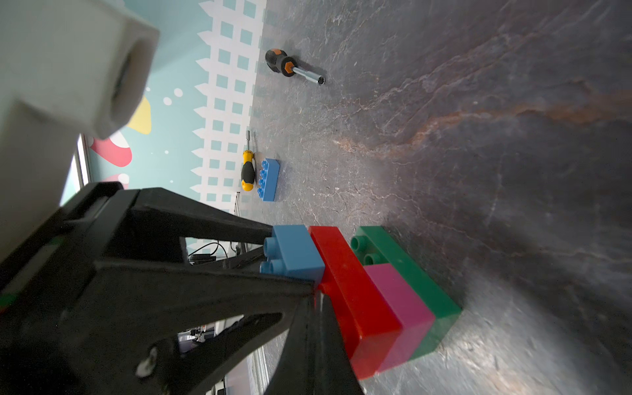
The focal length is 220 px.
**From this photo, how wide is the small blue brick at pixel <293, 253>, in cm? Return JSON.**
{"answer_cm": 3.0}

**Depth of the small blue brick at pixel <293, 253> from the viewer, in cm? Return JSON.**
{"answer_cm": 10.7}

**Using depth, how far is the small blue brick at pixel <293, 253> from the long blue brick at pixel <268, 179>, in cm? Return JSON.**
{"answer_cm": 28.3}

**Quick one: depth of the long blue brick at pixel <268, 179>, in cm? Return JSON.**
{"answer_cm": 37.8}

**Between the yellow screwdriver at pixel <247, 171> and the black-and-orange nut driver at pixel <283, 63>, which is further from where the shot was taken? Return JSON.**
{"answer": "yellow screwdriver"}

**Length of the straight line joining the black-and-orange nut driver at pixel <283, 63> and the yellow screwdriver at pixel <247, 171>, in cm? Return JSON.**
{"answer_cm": 27.7}

